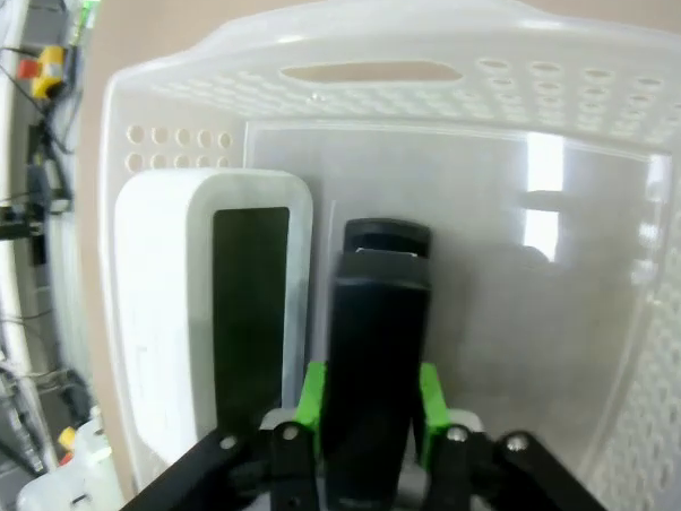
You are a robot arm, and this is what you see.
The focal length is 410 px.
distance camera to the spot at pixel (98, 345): 12.9 in
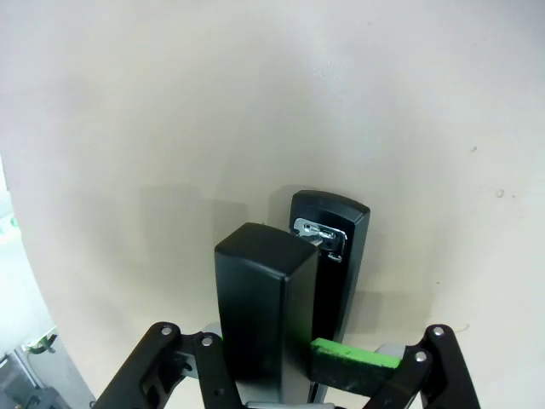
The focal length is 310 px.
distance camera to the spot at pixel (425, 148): 4.3 in
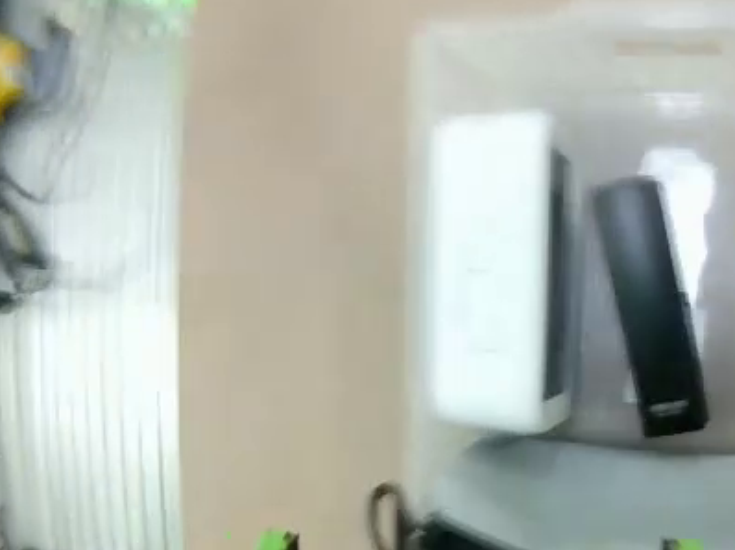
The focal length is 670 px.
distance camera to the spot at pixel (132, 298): 26.2 in
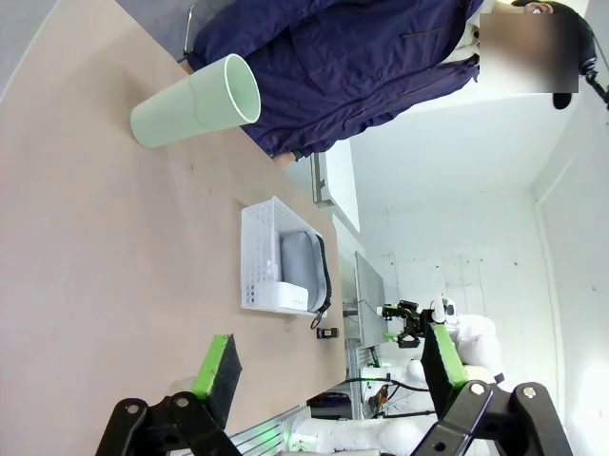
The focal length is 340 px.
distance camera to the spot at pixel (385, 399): 91.8 in
